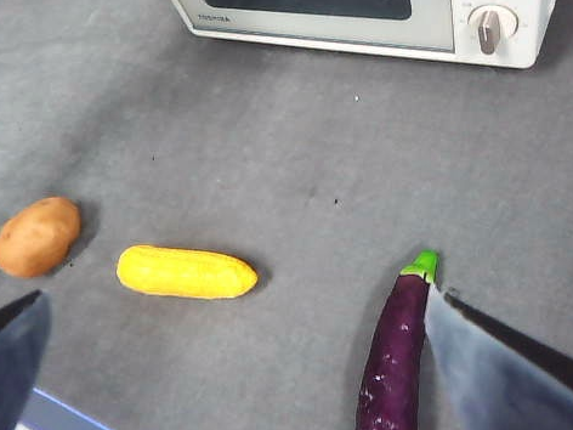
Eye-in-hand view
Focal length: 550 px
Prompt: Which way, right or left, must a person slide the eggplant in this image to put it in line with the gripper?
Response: left

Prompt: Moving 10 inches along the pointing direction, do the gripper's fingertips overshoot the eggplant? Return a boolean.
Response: True

